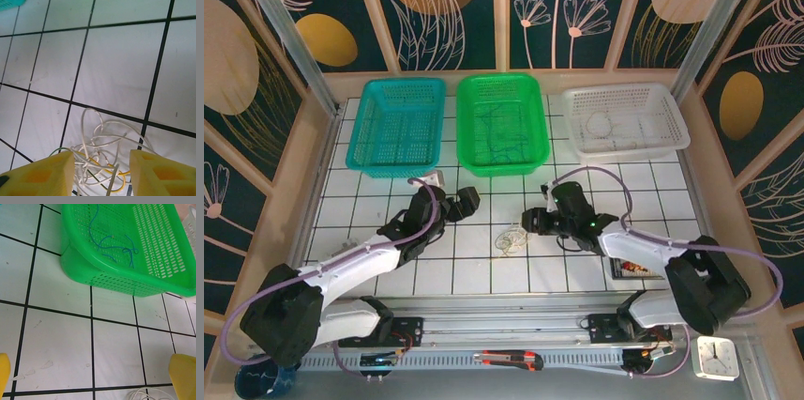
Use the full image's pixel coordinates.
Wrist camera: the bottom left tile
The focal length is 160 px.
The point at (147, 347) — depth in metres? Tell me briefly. About 0.300m.
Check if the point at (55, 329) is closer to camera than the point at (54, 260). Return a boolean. true
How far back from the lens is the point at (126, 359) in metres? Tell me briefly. About 0.261m.
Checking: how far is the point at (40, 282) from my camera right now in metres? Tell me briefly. Depth: 0.225m.
